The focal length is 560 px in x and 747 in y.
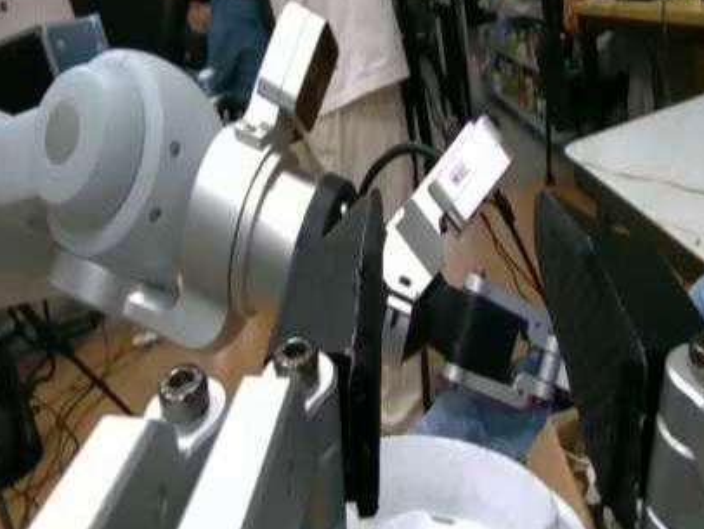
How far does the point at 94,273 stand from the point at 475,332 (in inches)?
7.58

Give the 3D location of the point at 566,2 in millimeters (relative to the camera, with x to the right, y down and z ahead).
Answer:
(883, -808, 2194)

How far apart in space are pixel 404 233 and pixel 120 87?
145mm

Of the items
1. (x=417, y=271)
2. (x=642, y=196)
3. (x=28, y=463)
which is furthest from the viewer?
(x=28, y=463)

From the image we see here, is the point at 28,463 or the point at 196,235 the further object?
the point at 28,463

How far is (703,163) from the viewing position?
65.8cm

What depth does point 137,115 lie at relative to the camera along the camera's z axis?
0.895ft

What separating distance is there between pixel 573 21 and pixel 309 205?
2214 millimetres

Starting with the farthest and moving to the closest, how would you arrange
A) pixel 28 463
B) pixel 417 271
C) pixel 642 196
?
pixel 28 463 > pixel 642 196 > pixel 417 271

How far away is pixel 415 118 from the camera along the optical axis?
1.467 meters

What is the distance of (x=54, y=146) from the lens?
0.907 feet

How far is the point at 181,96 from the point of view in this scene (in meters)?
0.288

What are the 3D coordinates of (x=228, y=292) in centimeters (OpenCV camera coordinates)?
(-6.0, 1.0, 28.2)

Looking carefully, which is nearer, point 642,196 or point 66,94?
point 66,94

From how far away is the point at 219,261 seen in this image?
0.908 ft

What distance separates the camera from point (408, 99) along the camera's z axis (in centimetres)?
137.4

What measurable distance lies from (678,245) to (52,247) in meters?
0.543

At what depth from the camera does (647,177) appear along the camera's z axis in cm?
68.2

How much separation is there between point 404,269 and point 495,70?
3964 mm

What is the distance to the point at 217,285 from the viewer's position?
282 mm

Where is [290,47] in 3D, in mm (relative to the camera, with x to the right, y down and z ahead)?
(-31, -83, 285)

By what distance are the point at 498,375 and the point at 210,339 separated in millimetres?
145
